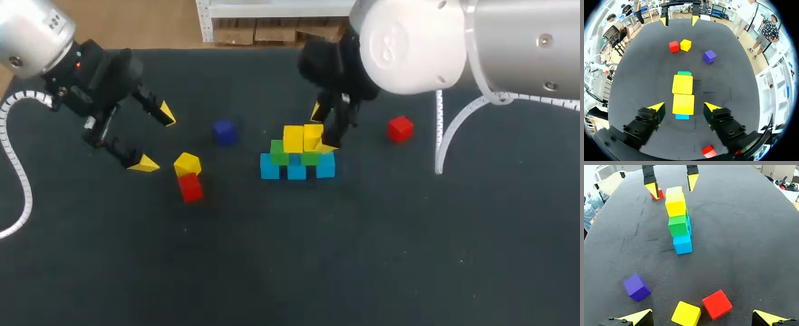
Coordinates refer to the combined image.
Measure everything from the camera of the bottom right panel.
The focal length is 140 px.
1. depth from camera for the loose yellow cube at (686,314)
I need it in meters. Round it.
0.17
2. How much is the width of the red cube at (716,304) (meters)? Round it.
0.03
